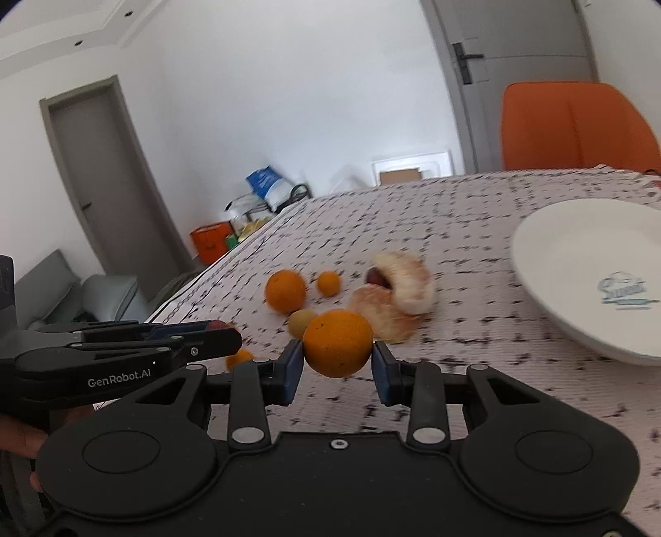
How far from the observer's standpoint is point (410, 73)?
138.8cm

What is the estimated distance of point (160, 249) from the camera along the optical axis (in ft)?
8.16

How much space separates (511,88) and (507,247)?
578 millimetres

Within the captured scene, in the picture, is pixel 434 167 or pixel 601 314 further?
pixel 434 167

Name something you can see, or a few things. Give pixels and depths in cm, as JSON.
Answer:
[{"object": "white plate", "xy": [578, 244], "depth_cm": 21.5}]

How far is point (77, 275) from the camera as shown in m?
1.77

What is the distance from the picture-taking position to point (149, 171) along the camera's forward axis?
2286mm

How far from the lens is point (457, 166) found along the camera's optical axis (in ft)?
5.21

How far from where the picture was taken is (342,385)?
19.9 cm

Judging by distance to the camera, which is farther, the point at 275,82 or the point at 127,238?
the point at 127,238

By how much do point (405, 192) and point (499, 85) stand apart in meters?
1.33

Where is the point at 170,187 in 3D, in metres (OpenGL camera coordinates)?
(-1.583, 0.802, -2.492)

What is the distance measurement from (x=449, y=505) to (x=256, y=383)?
60 millimetres

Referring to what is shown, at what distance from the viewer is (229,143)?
2045 millimetres

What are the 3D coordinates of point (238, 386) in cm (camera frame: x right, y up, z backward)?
(-2.8, -3.1, -7.8)

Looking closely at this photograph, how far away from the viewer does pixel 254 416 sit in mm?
64

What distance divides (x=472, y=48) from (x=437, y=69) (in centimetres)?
24.0

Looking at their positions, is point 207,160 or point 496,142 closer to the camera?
point 496,142
